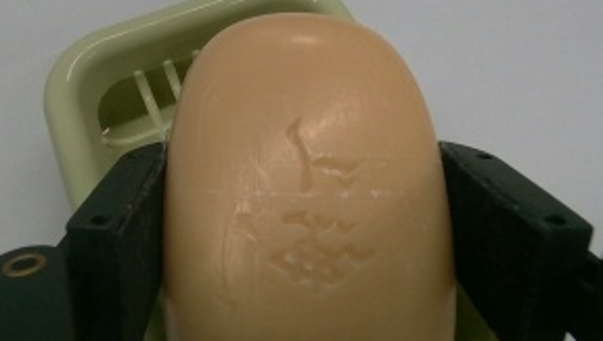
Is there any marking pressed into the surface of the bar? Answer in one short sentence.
Yes, there are marks pressed into its surface.
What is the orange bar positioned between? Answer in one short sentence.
The orange bar is between the two dark gripper jaws.
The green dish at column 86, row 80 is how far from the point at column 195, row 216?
6 cm
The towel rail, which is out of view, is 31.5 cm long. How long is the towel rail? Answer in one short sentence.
The towel rail is 31.5 cm long.
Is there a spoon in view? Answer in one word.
No
